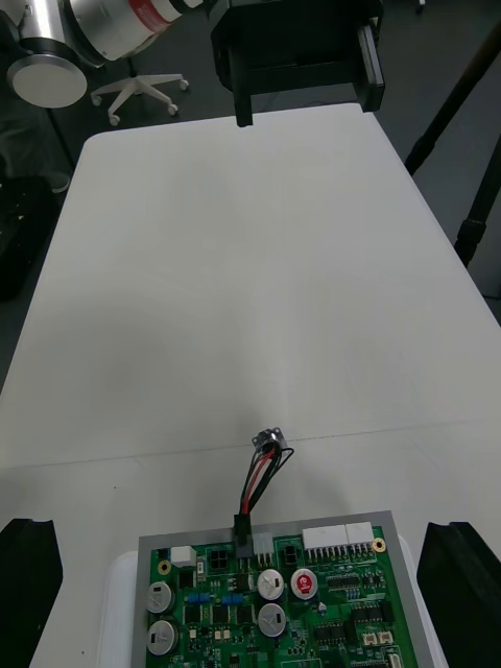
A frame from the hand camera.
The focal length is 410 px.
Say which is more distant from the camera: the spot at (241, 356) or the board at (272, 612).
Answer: the spot at (241, 356)
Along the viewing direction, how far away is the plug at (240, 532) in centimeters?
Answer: about 29.4 centimeters
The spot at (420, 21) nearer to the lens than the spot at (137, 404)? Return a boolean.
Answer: false
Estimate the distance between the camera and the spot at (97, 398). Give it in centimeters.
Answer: about 56.9 centimeters
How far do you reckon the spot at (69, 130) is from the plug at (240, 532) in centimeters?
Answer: about 297.4 centimeters
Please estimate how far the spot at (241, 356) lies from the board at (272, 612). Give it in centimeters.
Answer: about 36.5 centimeters
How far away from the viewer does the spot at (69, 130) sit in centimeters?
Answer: about 262.5 centimeters
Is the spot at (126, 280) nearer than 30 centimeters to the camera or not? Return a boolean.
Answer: false
